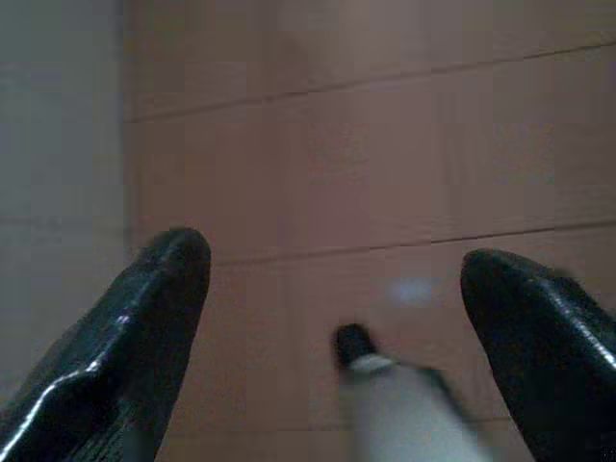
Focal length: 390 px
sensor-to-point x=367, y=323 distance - 65 cm
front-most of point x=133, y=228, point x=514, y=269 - point x=514, y=269
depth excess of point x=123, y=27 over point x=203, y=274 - 68 cm
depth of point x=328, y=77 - 72 cm
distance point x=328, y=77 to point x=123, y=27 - 43 cm
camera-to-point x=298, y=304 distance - 67 cm
